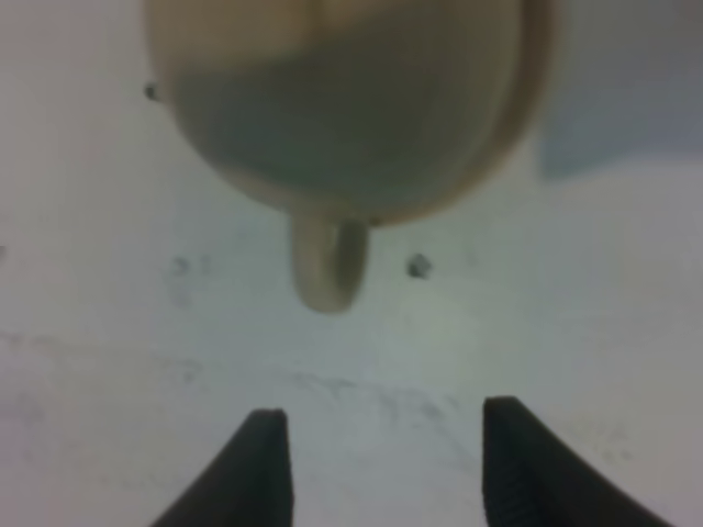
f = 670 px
From where the picture was taken, the point at (685, 283) is about 199 millimeters away.
Depth-wise, the point at (64, 277) exceeds the point at (428, 116) by 94 millimeters.
The point at (476, 86) is at a depth of 145 millimeters.
In camera coordinates, the point at (423, 469) has a depth of 234 millimeters.
Seen from the camera, the point at (204, 390) lies at a depth of 240 millimeters.
